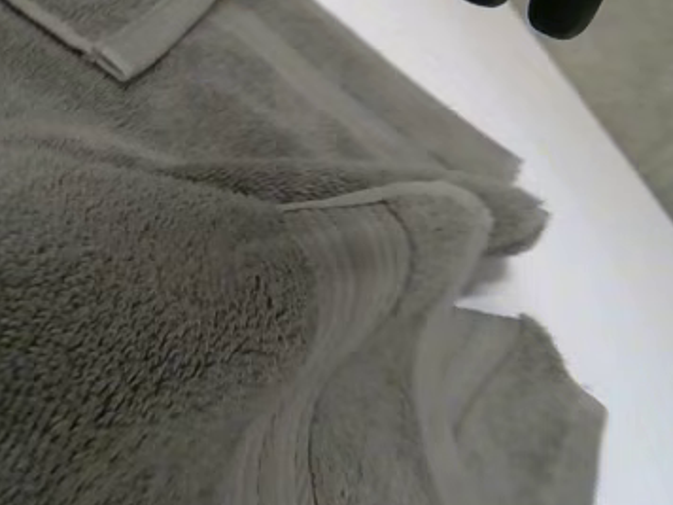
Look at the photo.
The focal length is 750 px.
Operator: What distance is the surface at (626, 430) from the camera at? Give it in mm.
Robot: 475 mm
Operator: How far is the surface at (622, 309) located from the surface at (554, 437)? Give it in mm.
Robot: 175 mm
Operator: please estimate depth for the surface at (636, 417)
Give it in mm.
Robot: 486 mm
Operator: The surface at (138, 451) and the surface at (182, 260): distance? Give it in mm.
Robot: 94 mm
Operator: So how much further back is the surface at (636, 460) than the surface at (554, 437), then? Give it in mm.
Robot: 68 mm
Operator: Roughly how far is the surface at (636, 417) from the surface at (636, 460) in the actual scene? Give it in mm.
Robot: 30 mm
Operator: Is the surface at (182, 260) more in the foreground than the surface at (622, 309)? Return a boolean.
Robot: true
